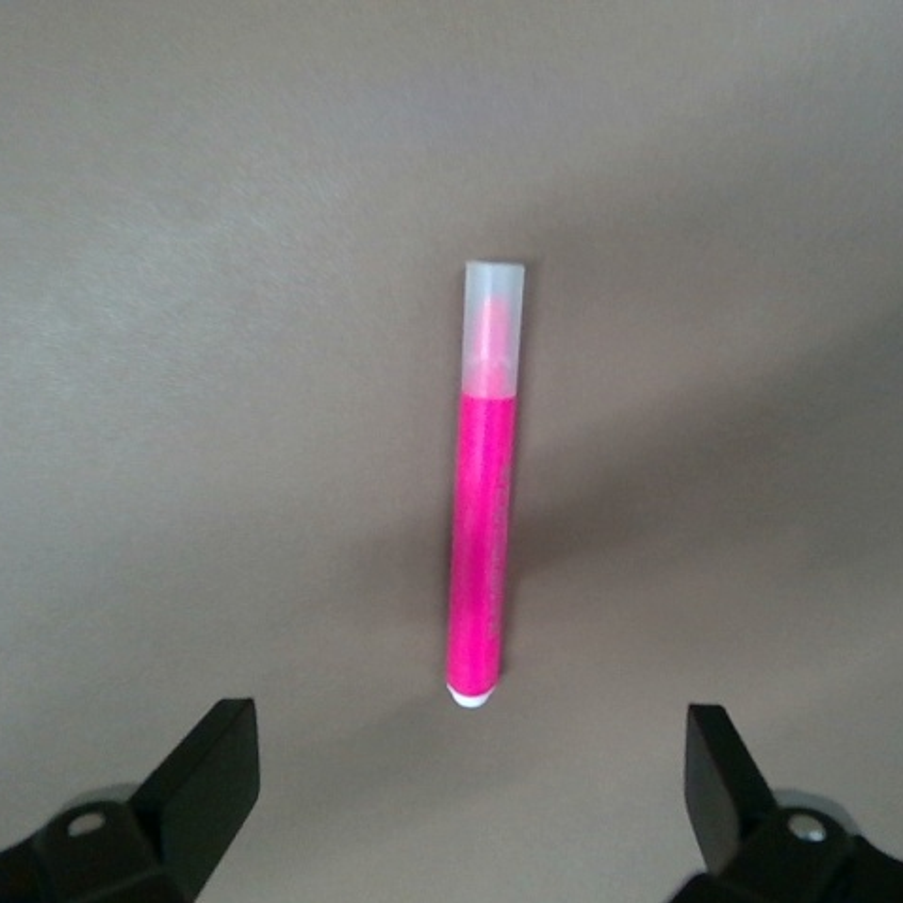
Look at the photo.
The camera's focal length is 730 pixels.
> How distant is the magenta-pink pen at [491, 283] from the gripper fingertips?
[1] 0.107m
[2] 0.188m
1
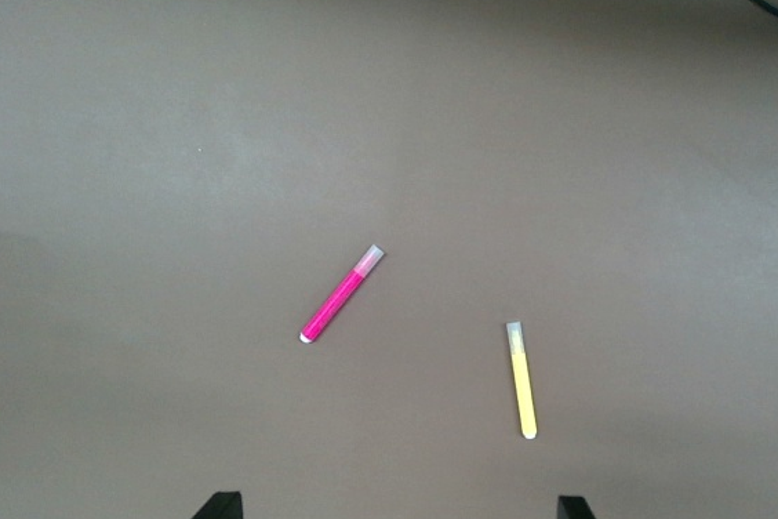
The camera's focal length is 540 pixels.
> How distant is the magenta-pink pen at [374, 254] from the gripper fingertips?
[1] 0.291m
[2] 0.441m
2
